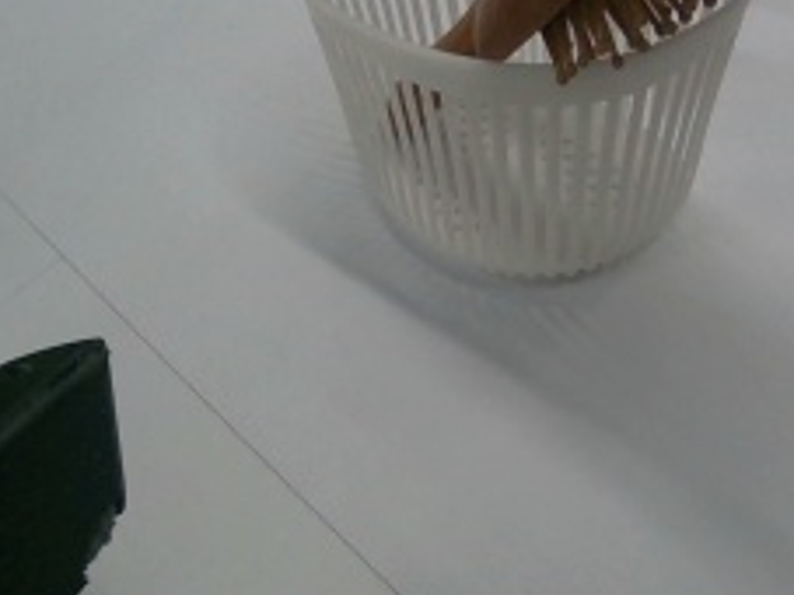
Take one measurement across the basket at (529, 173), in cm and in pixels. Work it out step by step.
Actual size ≈ 12.2 cm
Opposite edges: (316, 34), (697, 152)
Size in the image = √((697 − 316)² + (152 − 34)²) = 399 px
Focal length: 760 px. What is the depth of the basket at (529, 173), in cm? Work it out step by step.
Depth = focal length × actual size / size in the image = 760 × 12.2 / 399 = 23.2 cm
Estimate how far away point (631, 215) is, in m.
0.239
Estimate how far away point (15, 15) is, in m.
0.414
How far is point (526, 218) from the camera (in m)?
0.232
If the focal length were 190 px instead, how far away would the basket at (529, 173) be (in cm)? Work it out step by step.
Depth = focal length × actual size / size in the image = 190 × 12.2 / 399 = 5.8 cm
